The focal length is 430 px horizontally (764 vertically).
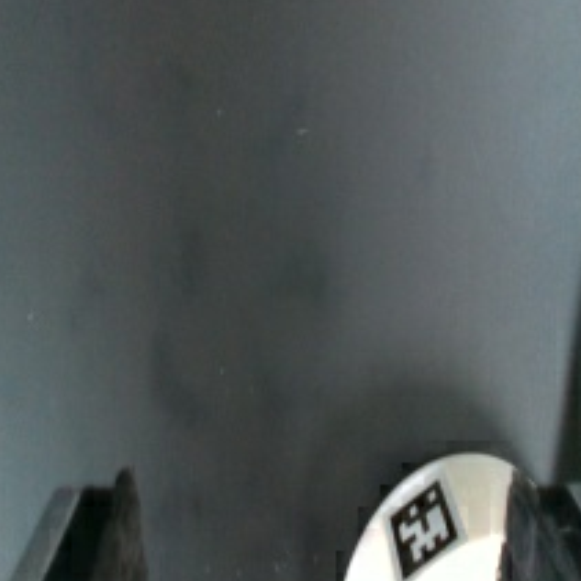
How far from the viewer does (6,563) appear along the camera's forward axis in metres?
0.177

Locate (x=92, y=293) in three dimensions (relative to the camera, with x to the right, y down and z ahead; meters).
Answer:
(-0.071, 0.001, 0.158)

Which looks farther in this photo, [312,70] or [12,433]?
[12,433]

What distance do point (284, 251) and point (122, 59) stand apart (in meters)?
0.065

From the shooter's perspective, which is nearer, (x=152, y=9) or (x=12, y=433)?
(x=152, y=9)

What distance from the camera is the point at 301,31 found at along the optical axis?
0.143 metres

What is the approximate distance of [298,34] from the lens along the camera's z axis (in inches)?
5.65

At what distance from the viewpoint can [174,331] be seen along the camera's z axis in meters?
0.161

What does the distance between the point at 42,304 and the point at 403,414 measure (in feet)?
0.442

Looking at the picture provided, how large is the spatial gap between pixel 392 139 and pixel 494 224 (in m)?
0.041

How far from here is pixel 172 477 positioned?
170mm

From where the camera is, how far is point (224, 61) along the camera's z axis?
145 mm

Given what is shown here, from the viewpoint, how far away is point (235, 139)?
0.149 m

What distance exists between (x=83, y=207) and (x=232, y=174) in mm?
52

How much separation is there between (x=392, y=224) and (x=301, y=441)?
0.189 feet

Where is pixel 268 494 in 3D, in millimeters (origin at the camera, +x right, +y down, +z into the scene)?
(-9, 45, 171)

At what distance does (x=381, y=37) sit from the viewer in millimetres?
143

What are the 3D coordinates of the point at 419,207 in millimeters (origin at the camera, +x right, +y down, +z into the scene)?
(46, -16, 153)

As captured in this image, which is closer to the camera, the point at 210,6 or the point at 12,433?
the point at 210,6

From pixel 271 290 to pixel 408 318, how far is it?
0.051 m

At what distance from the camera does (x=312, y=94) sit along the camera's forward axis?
0.481 ft
